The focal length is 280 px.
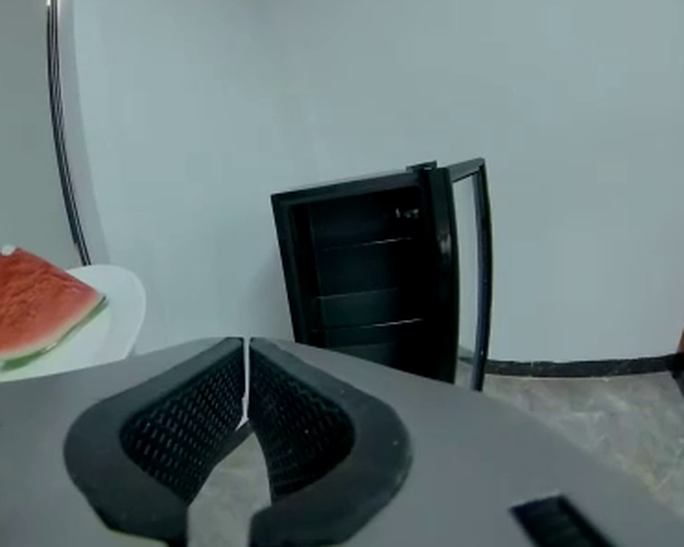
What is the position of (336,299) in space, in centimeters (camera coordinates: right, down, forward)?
(-1.8, 8.8, 99.1)

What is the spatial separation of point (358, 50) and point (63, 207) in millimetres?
1393

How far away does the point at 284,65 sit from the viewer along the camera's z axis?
116.7cm

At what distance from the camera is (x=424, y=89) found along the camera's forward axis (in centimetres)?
105.9

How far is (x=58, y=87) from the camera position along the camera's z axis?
1.446ft

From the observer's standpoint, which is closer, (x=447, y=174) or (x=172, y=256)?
(x=447, y=174)

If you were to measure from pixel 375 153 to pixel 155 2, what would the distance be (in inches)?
44.69

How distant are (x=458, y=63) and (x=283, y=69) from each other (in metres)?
0.84

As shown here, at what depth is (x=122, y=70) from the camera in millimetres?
509

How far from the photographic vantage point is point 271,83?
3.760 ft

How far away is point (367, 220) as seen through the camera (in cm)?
79.6

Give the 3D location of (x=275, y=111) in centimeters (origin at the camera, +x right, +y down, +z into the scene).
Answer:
(-28.7, -78.7, 118.3)

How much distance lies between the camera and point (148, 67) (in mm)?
583

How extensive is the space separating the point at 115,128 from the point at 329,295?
0.88 metres

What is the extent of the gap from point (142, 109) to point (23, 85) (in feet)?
1.47

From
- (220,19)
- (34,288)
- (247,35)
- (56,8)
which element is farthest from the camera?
(247,35)

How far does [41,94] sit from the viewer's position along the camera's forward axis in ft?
1.35

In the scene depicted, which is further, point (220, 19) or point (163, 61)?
point (220, 19)

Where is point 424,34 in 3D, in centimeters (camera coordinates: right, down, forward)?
(43.0, -95.5, 94.7)

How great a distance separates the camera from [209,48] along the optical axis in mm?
790

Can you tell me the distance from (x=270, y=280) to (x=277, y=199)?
63.5 centimetres

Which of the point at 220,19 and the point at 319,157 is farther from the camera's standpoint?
the point at 319,157

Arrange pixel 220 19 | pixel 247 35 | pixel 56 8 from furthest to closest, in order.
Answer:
pixel 247 35, pixel 220 19, pixel 56 8
